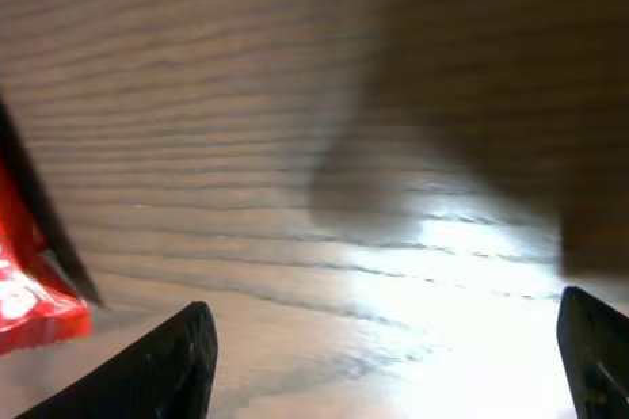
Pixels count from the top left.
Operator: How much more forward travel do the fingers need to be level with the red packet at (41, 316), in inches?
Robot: ~1.8 inches
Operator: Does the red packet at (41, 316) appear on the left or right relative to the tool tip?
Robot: left
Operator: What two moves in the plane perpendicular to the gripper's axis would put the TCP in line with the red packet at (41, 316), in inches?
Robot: 4.7 inches to the left, 1.6 inches down
